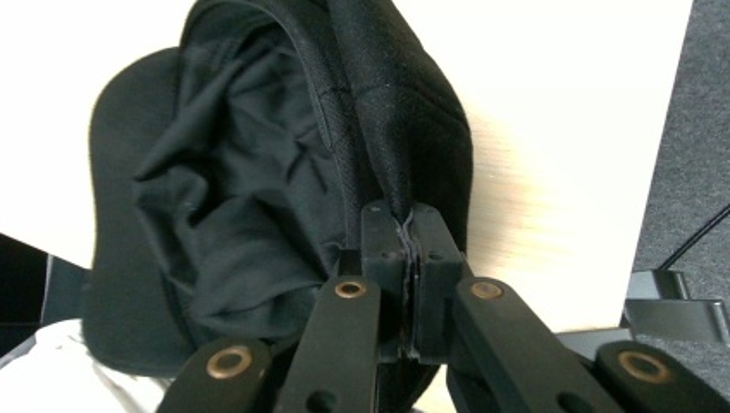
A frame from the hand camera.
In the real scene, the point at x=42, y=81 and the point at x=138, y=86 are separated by 19 cm, point to point.
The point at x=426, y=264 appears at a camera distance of 8 cm.
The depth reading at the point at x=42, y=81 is 37 cm.
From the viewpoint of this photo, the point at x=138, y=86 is 27 cm away.
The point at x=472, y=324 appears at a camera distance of 6 cm.
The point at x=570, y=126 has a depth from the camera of 18 cm.
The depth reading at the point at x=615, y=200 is 17 cm.
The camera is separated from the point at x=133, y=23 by 31 cm.
